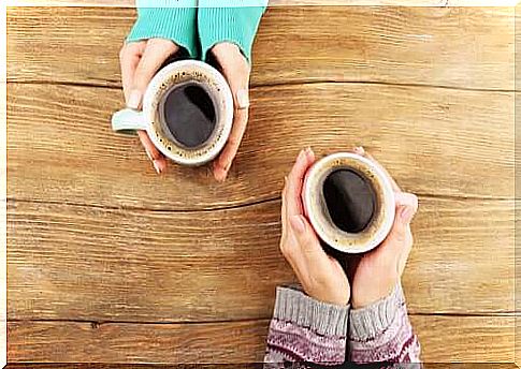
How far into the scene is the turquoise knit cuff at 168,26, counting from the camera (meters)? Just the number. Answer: 1.596
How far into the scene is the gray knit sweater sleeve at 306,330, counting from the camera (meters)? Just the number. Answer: 1.599
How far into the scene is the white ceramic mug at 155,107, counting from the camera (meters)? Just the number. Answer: 1.572
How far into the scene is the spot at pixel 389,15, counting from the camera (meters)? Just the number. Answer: 1.618
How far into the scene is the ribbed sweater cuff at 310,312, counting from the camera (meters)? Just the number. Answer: 1.594
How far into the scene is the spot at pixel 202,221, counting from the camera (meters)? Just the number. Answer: 1.607
